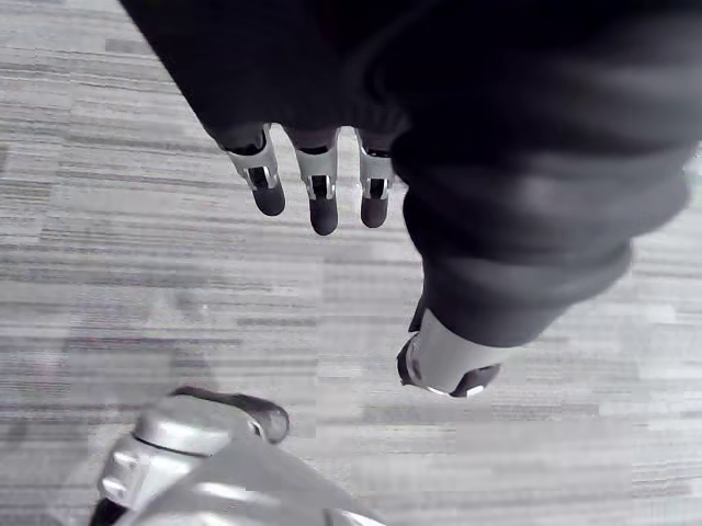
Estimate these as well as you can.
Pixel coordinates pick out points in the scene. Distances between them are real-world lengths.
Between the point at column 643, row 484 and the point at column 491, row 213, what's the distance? 86.7 centimetres.
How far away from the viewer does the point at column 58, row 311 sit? 53.4 centimetres.
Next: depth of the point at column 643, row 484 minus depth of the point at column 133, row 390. 8.3 centimetres.
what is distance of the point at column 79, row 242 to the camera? 55.6 centimetres.
